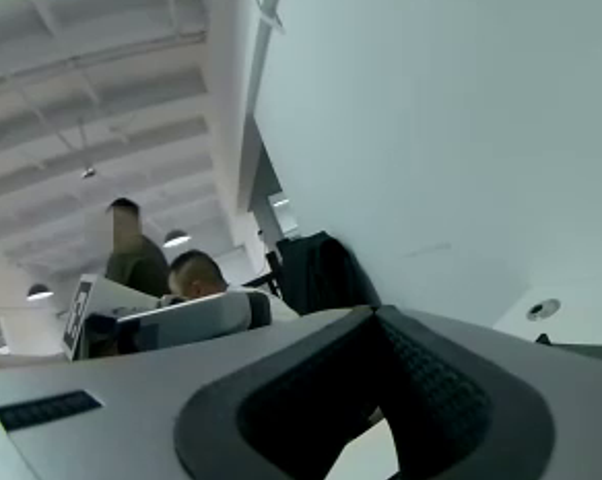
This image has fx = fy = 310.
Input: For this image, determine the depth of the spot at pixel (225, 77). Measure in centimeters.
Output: 228.1 cm.
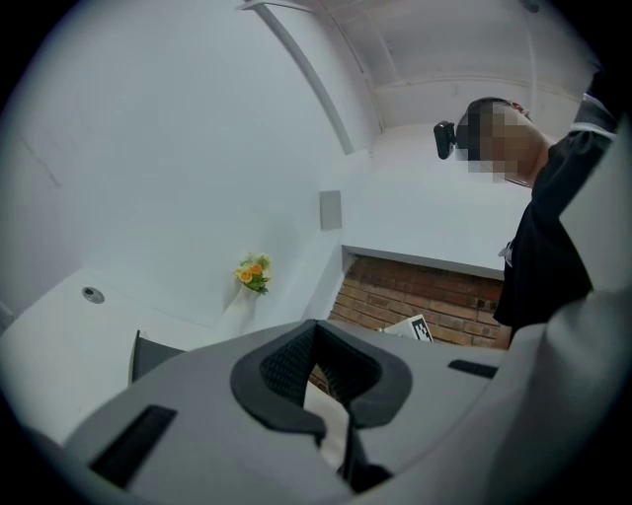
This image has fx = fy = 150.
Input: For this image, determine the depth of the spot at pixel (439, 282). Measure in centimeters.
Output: 58.5 cm.
